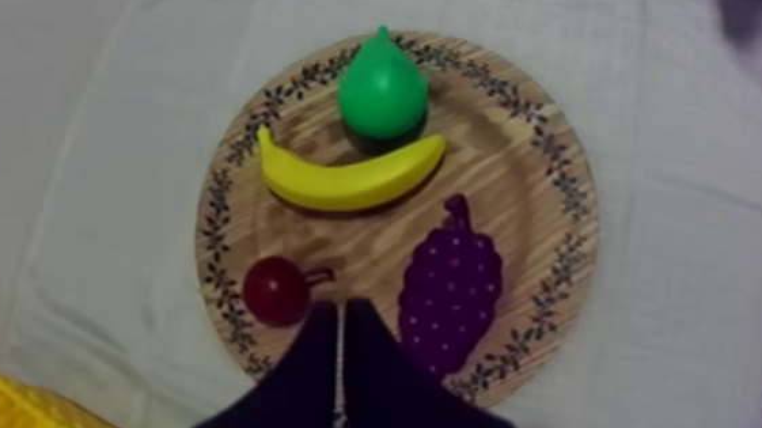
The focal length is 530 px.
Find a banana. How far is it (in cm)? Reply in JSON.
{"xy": [349, 188], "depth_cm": 38.8}
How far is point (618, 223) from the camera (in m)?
0.354
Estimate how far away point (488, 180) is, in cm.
39.5
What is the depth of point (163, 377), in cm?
44.4
